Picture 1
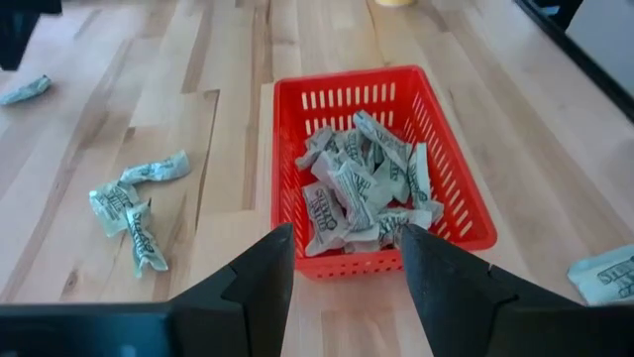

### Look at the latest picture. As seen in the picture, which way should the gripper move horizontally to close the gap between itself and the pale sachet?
Left

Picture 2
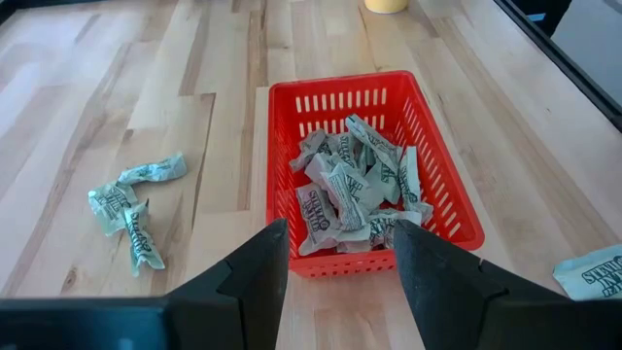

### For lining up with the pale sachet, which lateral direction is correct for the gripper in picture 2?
Left

